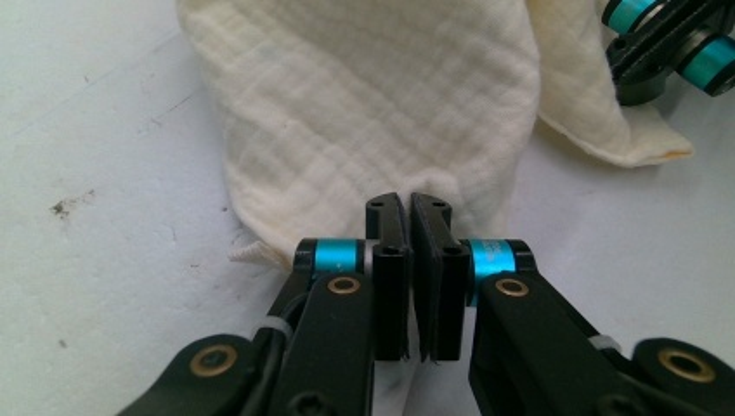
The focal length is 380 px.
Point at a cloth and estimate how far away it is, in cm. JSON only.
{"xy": [373, 104], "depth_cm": 11.4}
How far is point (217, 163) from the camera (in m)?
0.124
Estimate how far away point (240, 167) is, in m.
0.108
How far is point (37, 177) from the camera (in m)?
0.126
